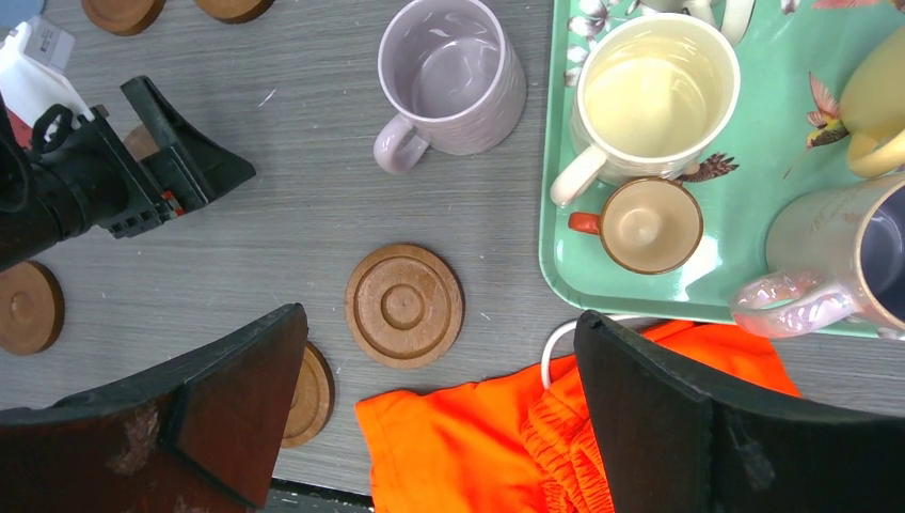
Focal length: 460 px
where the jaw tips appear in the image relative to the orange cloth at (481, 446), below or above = above
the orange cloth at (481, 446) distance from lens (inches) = 15.0
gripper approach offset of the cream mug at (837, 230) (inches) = 3.4
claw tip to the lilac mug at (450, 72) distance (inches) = 12.0
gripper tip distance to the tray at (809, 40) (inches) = 14.2
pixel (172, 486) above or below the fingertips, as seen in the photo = below
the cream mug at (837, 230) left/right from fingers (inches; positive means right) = 8.3
